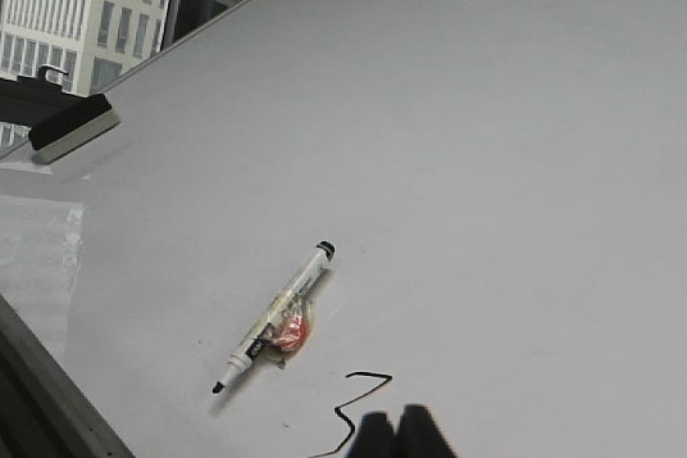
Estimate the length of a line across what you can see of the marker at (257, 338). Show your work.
Actual size ≈ 14.2 cm
Endpoints: (215, 393), (331, 245)
Size in pixels = √((331 − 215)² + (393 − 245)²) = 188 px
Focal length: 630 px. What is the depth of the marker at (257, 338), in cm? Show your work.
Distance = focal length × actual size / size in pixels = 630 × 14.2 / 188 = 47.6 cm
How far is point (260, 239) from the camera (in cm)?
54.8
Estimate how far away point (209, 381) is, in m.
0.450
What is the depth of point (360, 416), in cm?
39.0
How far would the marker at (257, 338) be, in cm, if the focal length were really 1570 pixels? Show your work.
Distance = focal length × actual size / size in pixels = 1570 × 14.2 / 188 = 118.6 cm
